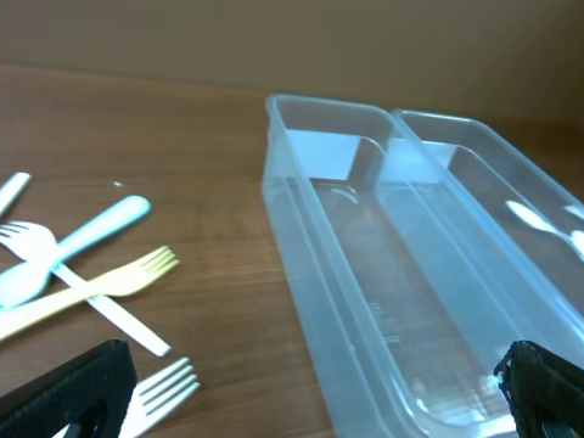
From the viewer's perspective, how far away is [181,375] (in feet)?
0.815

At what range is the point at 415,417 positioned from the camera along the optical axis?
15.3cm

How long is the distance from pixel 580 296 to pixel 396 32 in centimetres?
47.5

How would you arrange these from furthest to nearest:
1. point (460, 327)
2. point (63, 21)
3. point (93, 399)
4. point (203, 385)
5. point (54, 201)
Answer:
point (63, 21) > point (54, 201) > point (460, 327) > point (203, 385) > point (93, 399)

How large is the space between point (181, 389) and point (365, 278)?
17.5 centimetres

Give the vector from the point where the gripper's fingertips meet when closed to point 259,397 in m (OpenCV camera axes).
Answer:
(-0.026, 0.077, 0.151)

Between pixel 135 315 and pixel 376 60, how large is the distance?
548mm

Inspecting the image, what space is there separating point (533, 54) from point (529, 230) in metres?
0.537

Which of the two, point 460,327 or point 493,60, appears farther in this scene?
point 493,60

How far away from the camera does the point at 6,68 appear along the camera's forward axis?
0.500 meters

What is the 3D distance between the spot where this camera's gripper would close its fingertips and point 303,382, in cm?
18.1

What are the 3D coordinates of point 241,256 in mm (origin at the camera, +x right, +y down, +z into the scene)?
(-42, 31, 337)

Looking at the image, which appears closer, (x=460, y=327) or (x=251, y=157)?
(x=460, y=327)

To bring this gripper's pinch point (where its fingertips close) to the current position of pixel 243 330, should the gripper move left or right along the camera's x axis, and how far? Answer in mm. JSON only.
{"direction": "left", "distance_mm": 40}

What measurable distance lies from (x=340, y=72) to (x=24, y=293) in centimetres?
53.1

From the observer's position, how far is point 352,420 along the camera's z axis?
226mm

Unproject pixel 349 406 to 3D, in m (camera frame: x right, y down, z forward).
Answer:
(0.034, 0.109, 0.226)

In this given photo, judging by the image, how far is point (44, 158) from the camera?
1.262 ft

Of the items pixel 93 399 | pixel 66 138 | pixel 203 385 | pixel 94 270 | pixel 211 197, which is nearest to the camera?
pixel 93 399

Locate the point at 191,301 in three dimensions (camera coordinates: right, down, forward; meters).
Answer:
(-0.072, 0.060, 0.292)

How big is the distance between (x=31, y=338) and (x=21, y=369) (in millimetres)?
20

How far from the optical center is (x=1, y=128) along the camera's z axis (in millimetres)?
406

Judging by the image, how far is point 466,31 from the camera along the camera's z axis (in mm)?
649

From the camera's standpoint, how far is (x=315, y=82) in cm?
63.5

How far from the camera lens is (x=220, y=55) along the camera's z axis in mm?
567

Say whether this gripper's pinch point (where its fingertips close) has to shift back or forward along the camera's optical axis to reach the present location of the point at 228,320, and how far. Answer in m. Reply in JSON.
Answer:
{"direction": "forward", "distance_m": 0.190}
